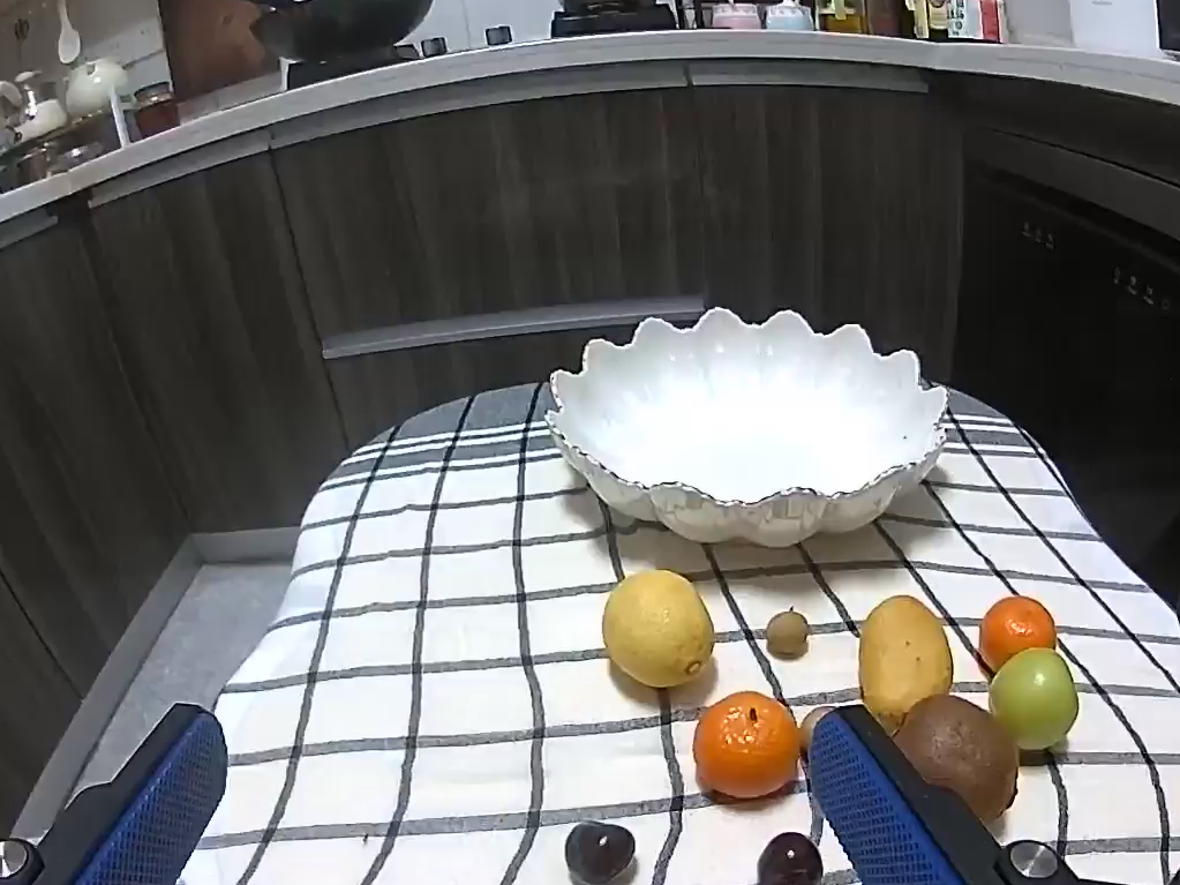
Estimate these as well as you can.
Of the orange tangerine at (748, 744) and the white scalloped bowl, the white scalloped bowl is taller.
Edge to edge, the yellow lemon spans 5.3 cm.
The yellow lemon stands 4.9 cm high.
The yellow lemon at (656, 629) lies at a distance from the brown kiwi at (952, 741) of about 14.6 cm.
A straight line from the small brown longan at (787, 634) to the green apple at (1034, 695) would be 13.6 cm long.
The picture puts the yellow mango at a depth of 29.4 cm.
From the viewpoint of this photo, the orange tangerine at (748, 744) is 27.2 cm away.
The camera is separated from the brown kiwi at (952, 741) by 23.4 cm.
